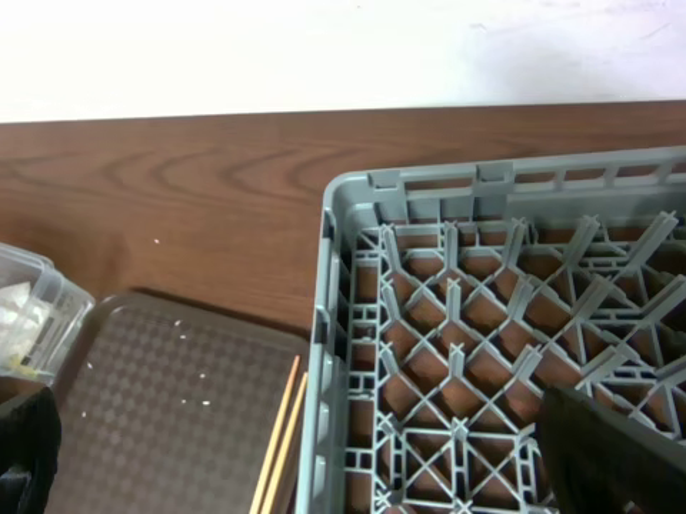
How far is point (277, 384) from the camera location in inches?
18.05

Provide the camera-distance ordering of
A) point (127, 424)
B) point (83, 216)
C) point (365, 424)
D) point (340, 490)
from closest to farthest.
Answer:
point (340, 490) → point (365, 424) → point (127, 424) → point (83, 216)

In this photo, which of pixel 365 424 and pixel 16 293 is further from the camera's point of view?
pixel 16 293

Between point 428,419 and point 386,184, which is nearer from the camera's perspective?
point 428,419

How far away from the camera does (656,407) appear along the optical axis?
0.38 metres

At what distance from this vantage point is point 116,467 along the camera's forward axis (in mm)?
451

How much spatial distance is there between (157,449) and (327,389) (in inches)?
8.02

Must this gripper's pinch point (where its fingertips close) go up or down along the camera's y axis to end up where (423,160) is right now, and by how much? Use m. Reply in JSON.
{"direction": "up", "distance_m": 0.146}

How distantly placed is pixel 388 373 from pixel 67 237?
47.5 cm

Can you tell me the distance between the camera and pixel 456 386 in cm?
42.2

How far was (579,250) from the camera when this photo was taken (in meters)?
0.43

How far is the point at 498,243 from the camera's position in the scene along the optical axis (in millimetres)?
472

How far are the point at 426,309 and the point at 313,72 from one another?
31.3 centimetres

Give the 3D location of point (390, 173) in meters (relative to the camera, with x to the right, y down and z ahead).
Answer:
(0.043, -0.077, 0.430)

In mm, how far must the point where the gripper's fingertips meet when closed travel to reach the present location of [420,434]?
343

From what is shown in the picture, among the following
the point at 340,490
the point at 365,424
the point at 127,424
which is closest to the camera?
the point at 340,490

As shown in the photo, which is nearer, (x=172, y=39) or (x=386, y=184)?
(x=386, y=184)

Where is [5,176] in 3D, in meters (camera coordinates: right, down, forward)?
(-0.541, -0.130, 0.691)

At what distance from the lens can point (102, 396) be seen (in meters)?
0.49

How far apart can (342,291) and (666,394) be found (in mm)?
273

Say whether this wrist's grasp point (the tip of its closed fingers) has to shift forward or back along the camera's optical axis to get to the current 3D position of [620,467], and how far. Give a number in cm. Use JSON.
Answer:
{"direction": "back", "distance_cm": 2.4}

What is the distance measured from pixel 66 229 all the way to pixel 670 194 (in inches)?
27.30

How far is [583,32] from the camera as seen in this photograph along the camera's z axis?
18.26 inches

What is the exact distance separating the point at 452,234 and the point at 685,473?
40.9cm

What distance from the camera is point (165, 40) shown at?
546mm

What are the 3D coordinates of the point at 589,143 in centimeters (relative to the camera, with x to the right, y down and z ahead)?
(26.1, -12.1, 51.5)

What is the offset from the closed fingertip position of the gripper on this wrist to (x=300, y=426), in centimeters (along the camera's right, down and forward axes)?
(-3.1, 12.5, 34.1)
